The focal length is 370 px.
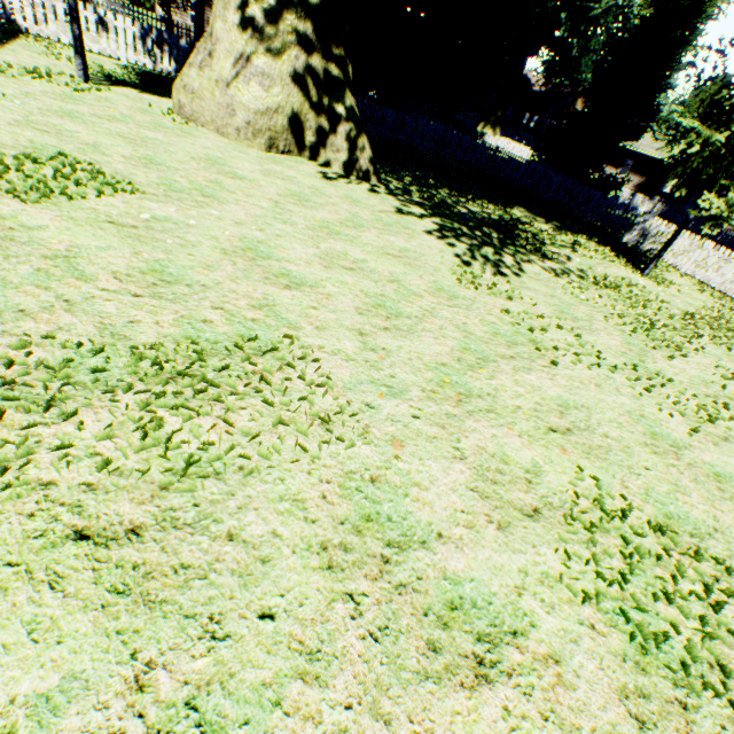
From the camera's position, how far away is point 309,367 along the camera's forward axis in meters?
3.52

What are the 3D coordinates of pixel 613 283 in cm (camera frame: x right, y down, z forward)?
(655, -221, 977)

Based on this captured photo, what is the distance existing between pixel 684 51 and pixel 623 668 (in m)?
33.8

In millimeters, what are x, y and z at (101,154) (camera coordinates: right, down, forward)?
(-4383, -3512, 6059)

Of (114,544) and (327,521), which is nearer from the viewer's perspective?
(114,544)

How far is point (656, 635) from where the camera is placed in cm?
243

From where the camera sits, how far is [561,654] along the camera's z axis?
2201 millimetres

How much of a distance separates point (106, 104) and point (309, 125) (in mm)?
4626

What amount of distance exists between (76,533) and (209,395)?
1204 millimetres

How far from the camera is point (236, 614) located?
6.17ft

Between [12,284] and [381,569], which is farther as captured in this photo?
[12,284]

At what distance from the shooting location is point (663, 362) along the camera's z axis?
21.1 feet

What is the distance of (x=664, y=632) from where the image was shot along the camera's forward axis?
2469mm

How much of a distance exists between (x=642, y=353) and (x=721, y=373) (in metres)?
1.81

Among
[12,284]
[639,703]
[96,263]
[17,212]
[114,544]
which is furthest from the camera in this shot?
[17,212]

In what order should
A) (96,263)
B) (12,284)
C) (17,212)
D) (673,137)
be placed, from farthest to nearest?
(673,137) > (17,212) > (96,263) > (12,284)

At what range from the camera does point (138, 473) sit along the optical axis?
2.28 meters

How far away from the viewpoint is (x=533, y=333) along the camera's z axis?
5.73 meters

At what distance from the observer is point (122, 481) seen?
221 cm

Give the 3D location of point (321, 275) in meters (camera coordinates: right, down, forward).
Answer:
(-0.62, -1.26, 5.06)

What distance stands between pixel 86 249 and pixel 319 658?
14.4 feet

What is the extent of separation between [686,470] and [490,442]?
8.18 feet

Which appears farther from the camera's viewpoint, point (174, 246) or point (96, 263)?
point (174, 246)
